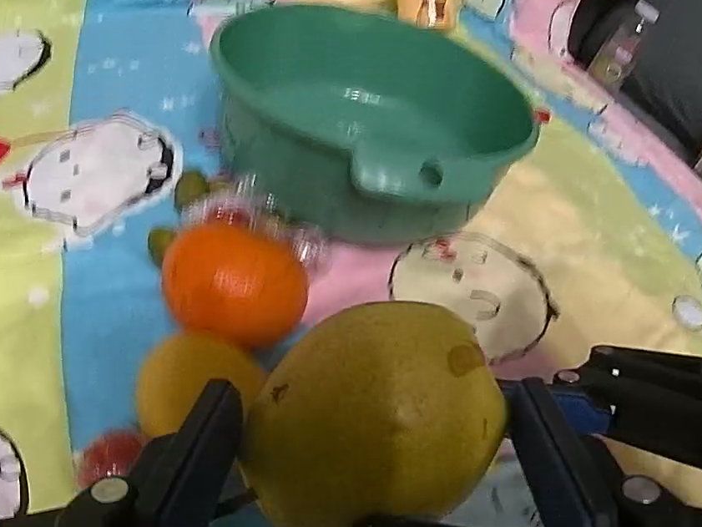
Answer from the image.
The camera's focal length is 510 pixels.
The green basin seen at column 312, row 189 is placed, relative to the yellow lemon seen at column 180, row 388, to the right in this shot.
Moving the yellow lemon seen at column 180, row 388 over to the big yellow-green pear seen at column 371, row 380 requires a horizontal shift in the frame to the right.
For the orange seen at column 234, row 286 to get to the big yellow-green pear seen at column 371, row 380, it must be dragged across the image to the right.
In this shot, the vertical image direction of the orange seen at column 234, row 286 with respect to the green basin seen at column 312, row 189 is down.
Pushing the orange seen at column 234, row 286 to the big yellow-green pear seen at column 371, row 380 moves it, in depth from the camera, closer
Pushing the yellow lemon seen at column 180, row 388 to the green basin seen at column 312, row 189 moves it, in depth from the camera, farther
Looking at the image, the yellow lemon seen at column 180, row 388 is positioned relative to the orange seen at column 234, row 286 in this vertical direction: down.
